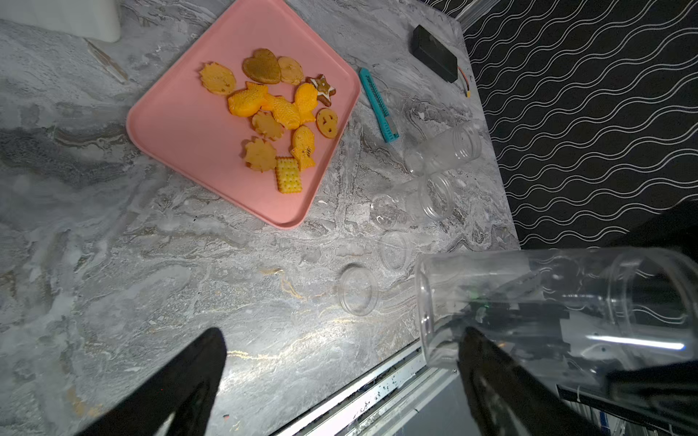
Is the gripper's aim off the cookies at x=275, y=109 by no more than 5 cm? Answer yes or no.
no
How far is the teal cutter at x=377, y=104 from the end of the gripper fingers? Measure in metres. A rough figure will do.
0.44 m
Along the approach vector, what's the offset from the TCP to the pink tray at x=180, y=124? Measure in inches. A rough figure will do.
9 in
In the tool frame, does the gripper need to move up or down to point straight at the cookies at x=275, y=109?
up
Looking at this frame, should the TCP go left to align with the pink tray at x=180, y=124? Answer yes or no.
yes
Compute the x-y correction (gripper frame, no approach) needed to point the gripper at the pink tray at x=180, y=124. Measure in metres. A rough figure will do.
0.19 m to the left / 0.04 m up
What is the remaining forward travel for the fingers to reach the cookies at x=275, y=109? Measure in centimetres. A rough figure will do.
30 cm
